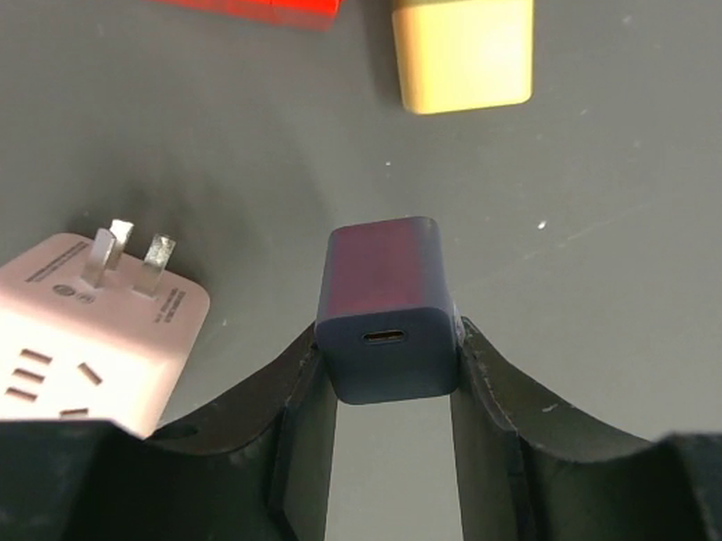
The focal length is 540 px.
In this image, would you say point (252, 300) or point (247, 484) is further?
point (252, 300)

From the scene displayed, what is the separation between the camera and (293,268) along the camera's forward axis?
0.684 feet

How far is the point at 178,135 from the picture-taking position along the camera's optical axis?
0.19m

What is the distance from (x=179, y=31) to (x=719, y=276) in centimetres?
23.5

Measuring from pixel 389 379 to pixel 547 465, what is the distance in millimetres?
69

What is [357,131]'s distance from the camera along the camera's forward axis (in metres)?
0.19

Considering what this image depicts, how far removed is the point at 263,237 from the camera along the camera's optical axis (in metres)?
0.20

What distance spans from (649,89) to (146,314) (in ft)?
0.64

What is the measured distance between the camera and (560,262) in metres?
0.22

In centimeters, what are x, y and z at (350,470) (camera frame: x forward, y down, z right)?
(24.2, 8.9, -0.4)

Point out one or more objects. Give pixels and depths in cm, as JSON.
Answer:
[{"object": "yellow plug", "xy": [464, 31], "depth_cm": 16.1}, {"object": "pink adapter", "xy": [72, 336], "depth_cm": 15.0}, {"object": "small navy charger plug", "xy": [383, 300], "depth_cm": 11.0}]

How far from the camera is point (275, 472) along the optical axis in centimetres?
7.5

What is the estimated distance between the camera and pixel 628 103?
0.647 feet

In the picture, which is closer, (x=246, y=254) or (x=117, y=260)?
(x=117, y=260)

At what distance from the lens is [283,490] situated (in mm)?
79

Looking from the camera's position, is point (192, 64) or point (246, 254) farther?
point (246, 254)

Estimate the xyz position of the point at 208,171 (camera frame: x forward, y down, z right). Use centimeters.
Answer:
(19.4, -3.5, -5.4)

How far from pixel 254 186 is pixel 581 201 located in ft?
0.41
